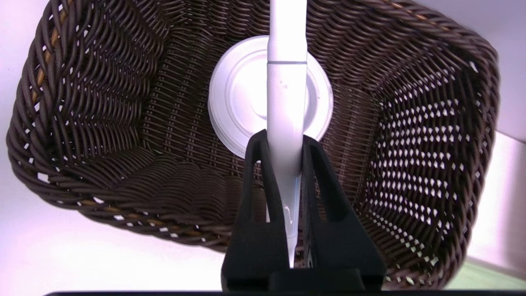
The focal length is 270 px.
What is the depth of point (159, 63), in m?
0.24
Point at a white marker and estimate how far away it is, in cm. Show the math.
Pixel: (286, 102)
Edge pixels: (267, 133), (303, 133)
Apparent size = 303 − 267 = 36 px
Physical size ≈ 1.5 cm
Depth = focal length × physical size ÷ apparent size = 270 × 1.5 ÷ 36 = 11.2 cm
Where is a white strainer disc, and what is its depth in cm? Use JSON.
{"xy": [238, 98], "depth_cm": 22.6}
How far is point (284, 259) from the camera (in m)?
0.07
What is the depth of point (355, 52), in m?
0.24
